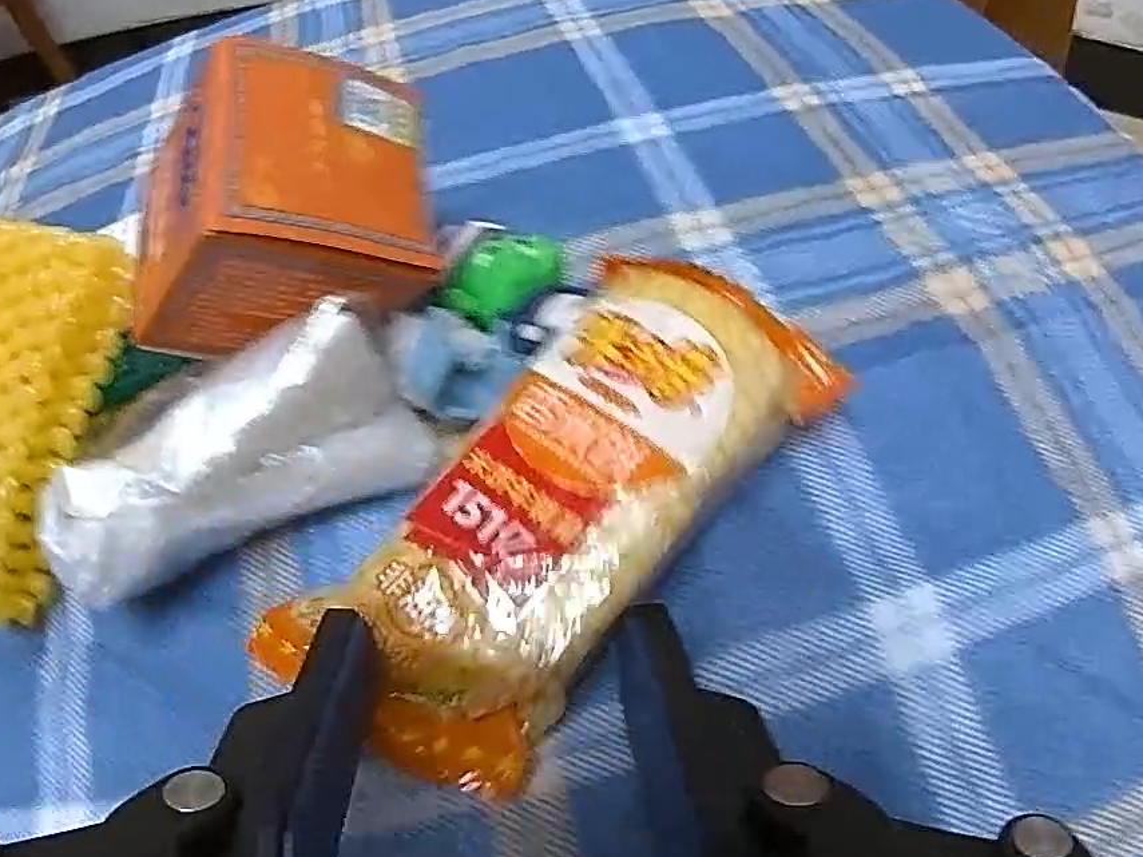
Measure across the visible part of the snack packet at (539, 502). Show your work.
Physical size ≈ 3.5 cm
Edges: (466, 443), (646, 589)
Apparent size = √((646 - 466)² + (589 - 443)²) = 232 px
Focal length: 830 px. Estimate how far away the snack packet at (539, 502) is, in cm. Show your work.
Distance from the camera = focal length · physical size / apparent size = 830 · 3.5 / 232 = 12.5 cm
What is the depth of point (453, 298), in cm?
16.1
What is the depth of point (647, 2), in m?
0.264
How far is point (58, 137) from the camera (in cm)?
28.5
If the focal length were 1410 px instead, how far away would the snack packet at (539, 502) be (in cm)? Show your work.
Distance from the camera = focal length · physical size / apparent size = 1410 · 3.5 / 232 = 21.3 cm
